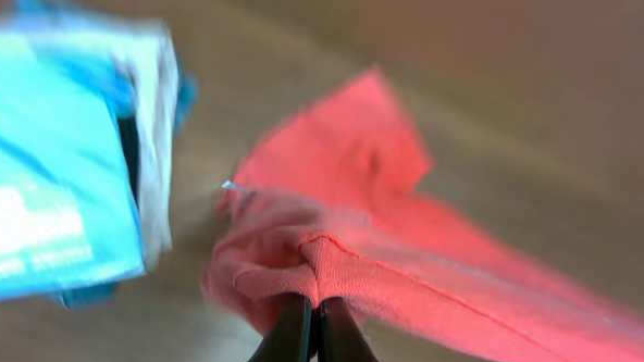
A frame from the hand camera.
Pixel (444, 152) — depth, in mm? 592
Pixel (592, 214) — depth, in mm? 654
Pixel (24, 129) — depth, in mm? 310
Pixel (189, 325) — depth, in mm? 411
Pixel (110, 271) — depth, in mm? 327
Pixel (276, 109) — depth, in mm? 523
